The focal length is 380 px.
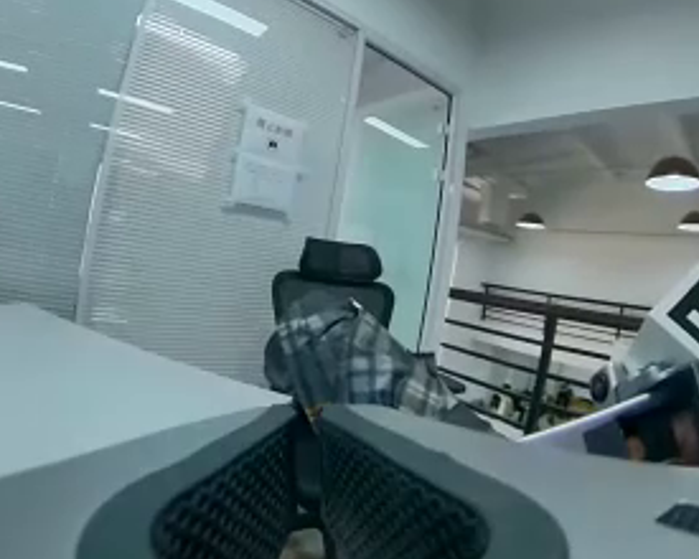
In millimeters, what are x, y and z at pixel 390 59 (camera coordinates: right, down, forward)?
(268, -1302, 2063)

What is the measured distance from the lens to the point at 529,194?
5.174m

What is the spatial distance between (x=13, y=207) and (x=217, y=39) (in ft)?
3.467

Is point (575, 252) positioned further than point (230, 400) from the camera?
Yes

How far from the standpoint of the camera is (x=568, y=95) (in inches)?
80.27

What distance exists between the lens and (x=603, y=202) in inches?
186.42

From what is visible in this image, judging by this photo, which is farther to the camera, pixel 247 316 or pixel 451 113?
pixel 451 113

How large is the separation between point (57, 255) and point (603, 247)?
5.882 m

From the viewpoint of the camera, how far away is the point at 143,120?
1245 mm

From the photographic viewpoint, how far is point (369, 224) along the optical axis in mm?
2138

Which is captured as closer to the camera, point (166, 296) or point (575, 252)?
point (166, 296)

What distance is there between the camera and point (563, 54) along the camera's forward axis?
205.4cm

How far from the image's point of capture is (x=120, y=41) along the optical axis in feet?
3.680

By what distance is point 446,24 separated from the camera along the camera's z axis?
2317mm

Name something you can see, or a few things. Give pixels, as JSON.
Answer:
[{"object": "umbrella", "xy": [359, 362]}]

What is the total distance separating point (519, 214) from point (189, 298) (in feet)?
15.700

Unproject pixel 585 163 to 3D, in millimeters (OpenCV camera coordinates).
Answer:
(3231, -1466, 4692)

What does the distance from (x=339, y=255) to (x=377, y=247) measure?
70.8 centimetres
